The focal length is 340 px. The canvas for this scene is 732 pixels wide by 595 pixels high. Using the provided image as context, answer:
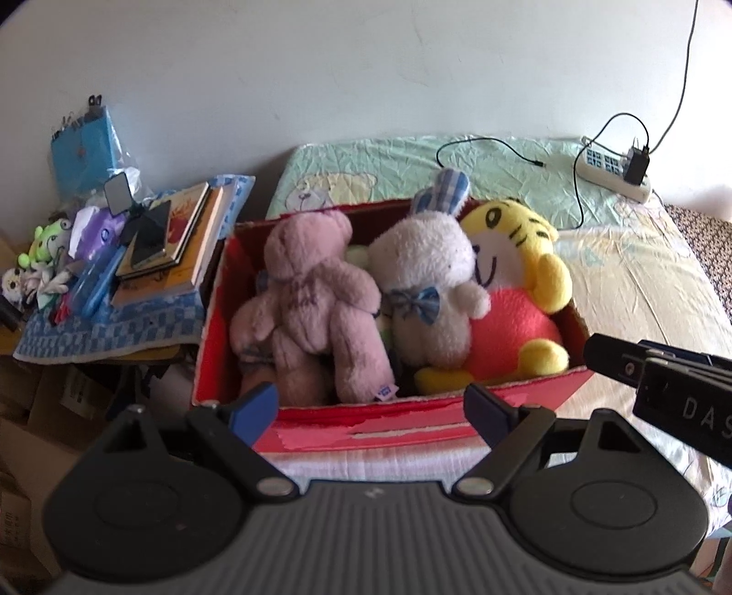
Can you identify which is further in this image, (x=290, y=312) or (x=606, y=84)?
(x=606, y=84)

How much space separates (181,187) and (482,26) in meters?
0.763

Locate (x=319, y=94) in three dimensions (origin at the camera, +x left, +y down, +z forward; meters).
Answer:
(0.114, -0.412, 0.571)

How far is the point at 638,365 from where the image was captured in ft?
0.315

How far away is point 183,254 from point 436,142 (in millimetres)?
520

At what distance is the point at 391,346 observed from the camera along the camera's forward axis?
274 millimetres

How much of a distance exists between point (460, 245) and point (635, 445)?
18.5 centimetres

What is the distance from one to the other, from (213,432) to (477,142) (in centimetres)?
70.6

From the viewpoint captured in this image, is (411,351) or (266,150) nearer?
(411,351)

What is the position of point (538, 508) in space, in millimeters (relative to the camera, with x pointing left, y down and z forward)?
(-30, 38, 50)

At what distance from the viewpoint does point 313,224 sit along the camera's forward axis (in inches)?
9.32

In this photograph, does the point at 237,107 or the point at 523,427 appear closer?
the point at 523,427

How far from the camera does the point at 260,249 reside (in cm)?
33.5

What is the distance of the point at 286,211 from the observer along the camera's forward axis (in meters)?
0.527

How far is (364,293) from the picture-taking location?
0.752 feet

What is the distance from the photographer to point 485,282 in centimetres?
25.7

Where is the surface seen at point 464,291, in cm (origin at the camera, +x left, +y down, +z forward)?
(-6.4, -0.9, 24.4)

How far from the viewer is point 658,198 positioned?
50.8 centimetres

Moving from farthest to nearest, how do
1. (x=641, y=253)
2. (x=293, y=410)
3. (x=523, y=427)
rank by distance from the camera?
(x=641, y=253)
(x=293, y=410)
(x=523, y=427)

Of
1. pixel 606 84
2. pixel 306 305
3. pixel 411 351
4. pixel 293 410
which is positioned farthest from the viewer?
pixel 606 84

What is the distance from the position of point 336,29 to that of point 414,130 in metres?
0.269

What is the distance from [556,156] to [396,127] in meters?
0.341

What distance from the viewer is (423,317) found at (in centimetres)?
25.0
